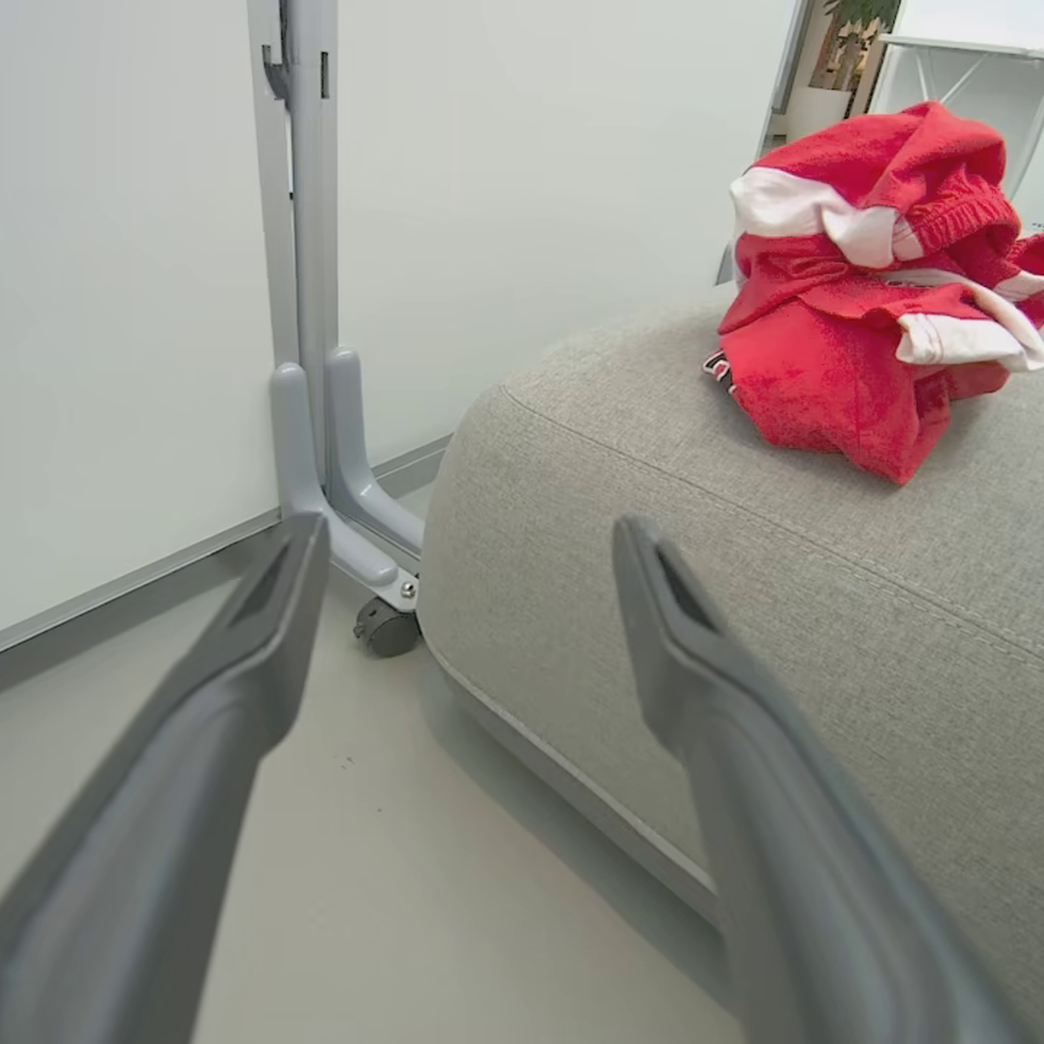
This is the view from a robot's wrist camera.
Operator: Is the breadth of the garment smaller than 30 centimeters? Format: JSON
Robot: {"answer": true}
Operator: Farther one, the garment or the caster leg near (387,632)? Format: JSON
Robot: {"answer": "caster leg"}
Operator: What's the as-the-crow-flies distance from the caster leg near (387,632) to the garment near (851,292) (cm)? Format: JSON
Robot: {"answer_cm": 47.7}
